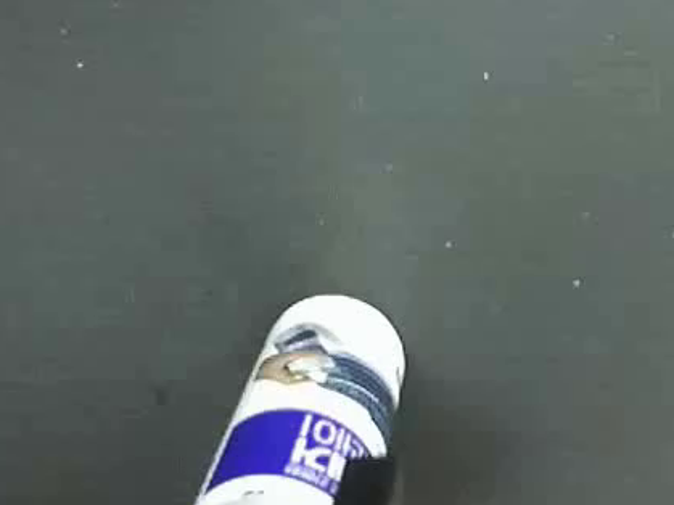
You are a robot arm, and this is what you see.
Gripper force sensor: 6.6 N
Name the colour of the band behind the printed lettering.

The band is a deep blue-purple.

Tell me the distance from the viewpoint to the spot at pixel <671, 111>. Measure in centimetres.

46.4 centimetres

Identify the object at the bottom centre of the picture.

A white cylindrical container with a printed label

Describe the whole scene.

A white cylindrical container with a picture and lettering printed on it lies at the bottom of the view, with a small black shape against its lower right side. The rest of the view is a plain dark grey surface dotted with a few pale specks.

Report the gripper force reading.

6.6 N

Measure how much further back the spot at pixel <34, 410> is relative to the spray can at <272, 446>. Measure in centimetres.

16.1 centimetres

